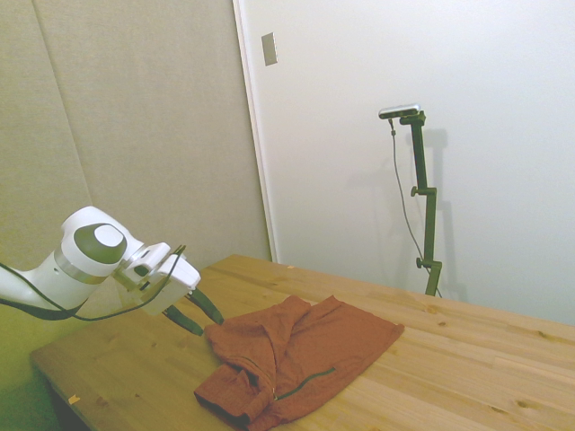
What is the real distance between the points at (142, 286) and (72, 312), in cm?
12.8
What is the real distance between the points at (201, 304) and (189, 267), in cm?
8.6
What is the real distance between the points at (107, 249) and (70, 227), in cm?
9.9
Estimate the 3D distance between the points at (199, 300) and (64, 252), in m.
0.25
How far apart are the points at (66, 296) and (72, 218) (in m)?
0.15
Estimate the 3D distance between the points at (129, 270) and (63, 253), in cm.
12.3
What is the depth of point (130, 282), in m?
0.68
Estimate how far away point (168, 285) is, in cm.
69.1
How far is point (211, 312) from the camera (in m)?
0.72
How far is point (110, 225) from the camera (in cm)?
63.6
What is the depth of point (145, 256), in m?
0.68
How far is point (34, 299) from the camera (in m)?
0.56
